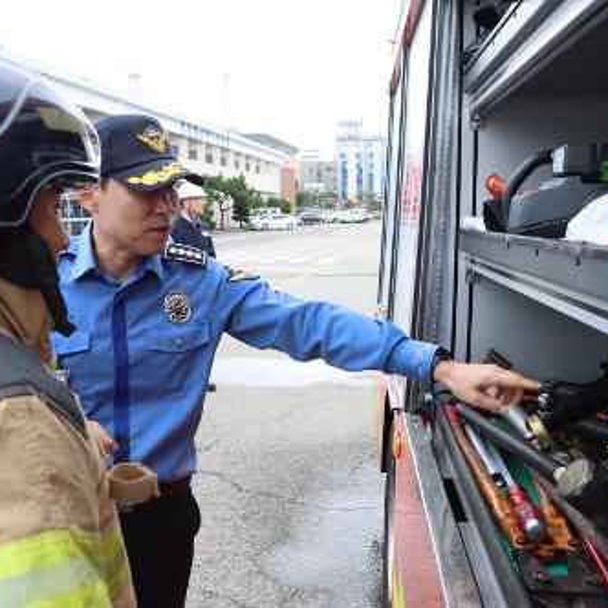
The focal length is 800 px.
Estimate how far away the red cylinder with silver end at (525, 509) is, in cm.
194.0
